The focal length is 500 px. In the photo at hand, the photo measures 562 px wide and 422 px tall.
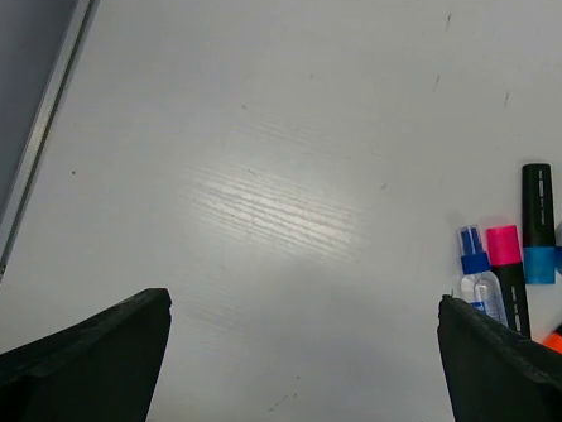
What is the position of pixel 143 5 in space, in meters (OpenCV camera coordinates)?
(-0.120, -0.180, 0.459)

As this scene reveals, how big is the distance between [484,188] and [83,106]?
1.175ft

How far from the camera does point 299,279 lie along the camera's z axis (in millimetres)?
429

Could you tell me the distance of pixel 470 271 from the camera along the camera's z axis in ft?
1.314

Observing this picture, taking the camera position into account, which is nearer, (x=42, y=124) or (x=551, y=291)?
(x=551, y=291)

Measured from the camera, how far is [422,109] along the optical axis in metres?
0.437

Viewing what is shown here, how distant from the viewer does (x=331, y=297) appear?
42.6cm

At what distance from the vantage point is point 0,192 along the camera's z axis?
0.468 metres

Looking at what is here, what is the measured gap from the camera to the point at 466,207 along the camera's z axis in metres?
0.426

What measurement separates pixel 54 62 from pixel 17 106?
5.7 cm

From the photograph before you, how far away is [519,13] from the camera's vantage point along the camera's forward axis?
1.447 feet

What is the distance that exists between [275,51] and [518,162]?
236mm

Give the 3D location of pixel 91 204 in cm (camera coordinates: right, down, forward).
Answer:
(-16.3, -0.5, 44.5)

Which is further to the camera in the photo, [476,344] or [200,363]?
[200,363]

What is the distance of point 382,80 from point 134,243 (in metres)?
0.259

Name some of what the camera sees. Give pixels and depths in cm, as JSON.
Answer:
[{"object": "cyan-capped marker", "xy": [536, 225], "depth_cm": 40.8}]

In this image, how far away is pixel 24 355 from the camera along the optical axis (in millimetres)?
94
